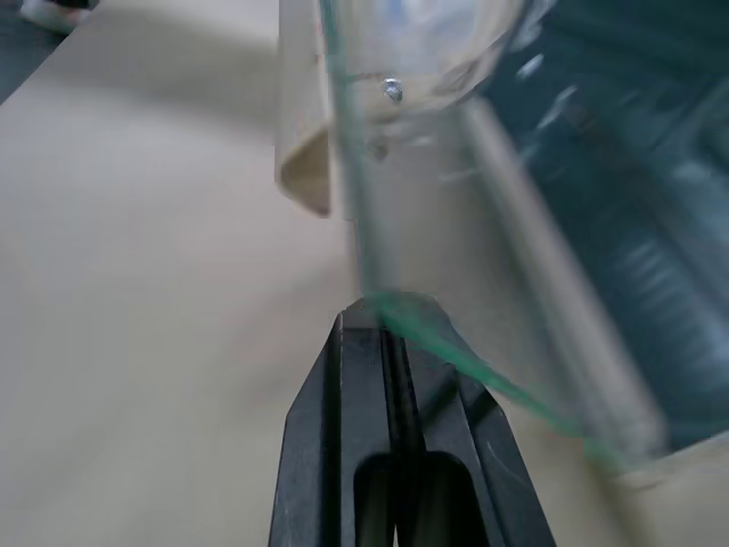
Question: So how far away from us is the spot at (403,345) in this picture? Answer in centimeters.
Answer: Approximately 7.2 centimeters.

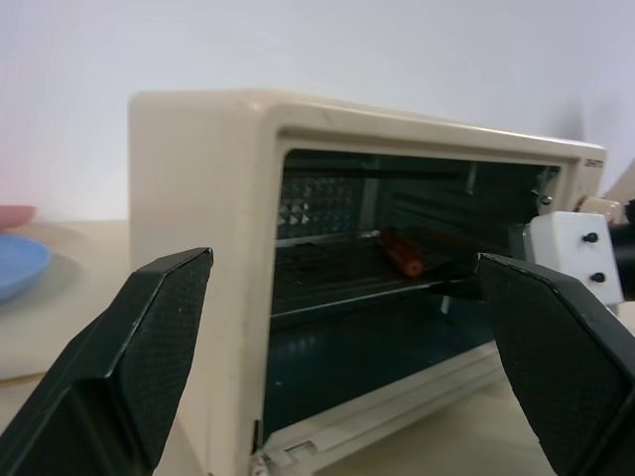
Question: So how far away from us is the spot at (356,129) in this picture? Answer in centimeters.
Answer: Approximately 14.4 centimeters.

